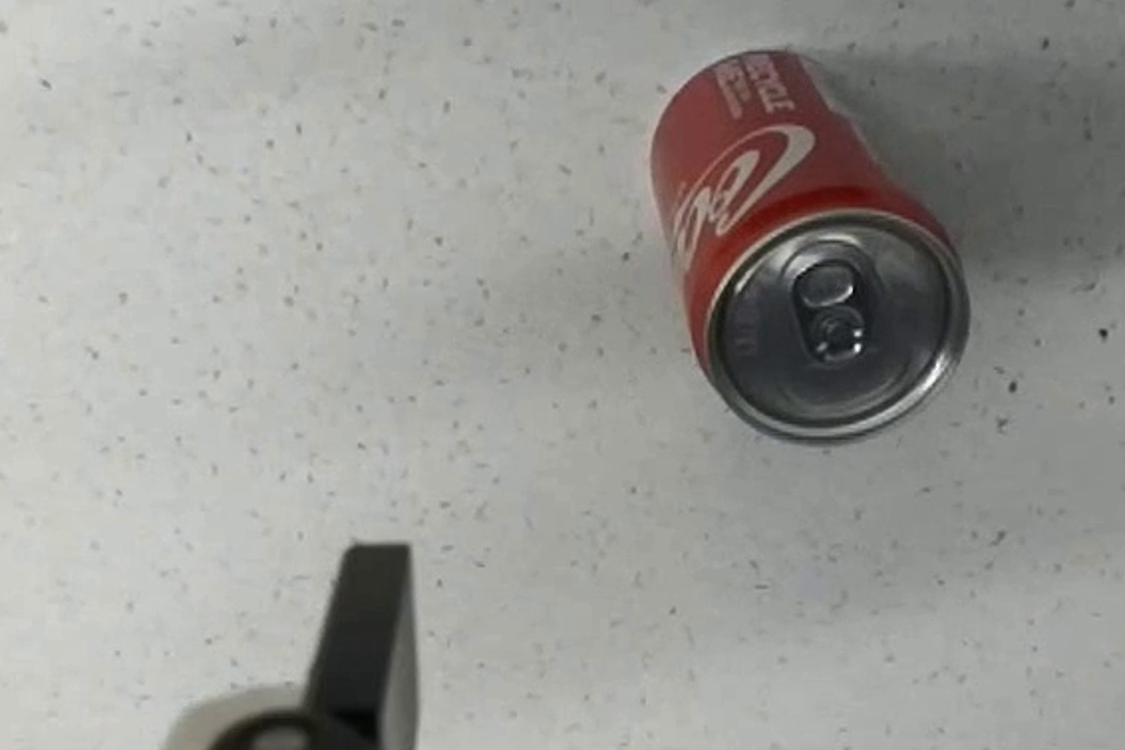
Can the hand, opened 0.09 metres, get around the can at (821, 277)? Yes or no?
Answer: yes
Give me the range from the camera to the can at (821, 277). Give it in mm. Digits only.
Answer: 279
